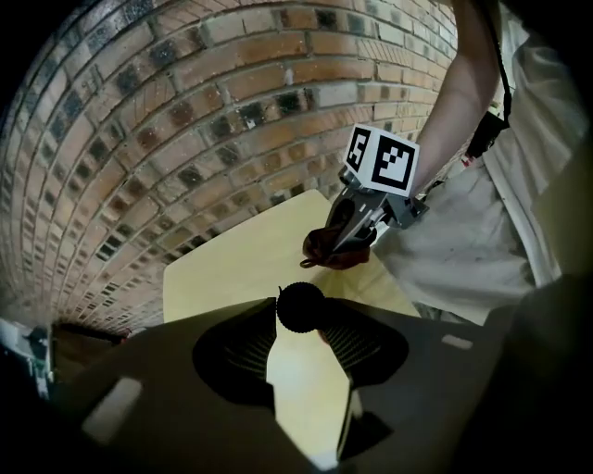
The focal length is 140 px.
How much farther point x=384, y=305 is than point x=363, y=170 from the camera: 10 centimeters.
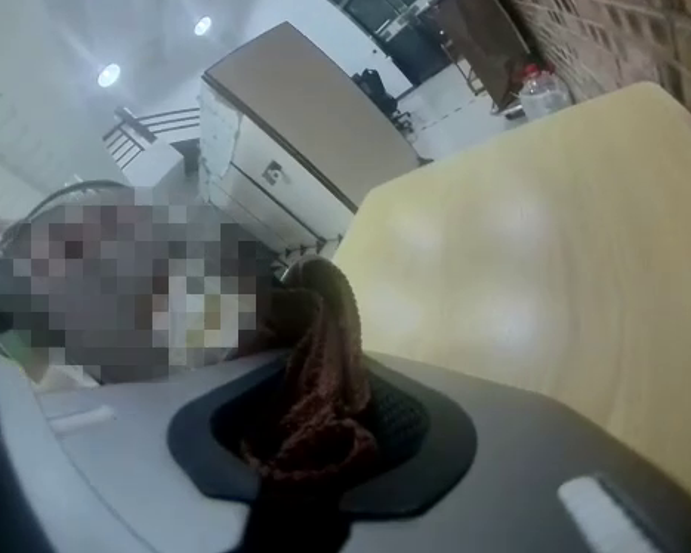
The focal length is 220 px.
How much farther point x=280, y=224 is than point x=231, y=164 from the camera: 81 centimeters.
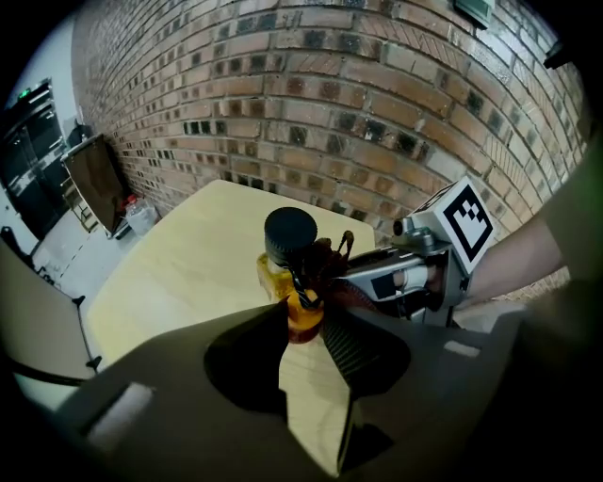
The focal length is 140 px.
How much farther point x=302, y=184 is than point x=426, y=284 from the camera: 31 centimeters.
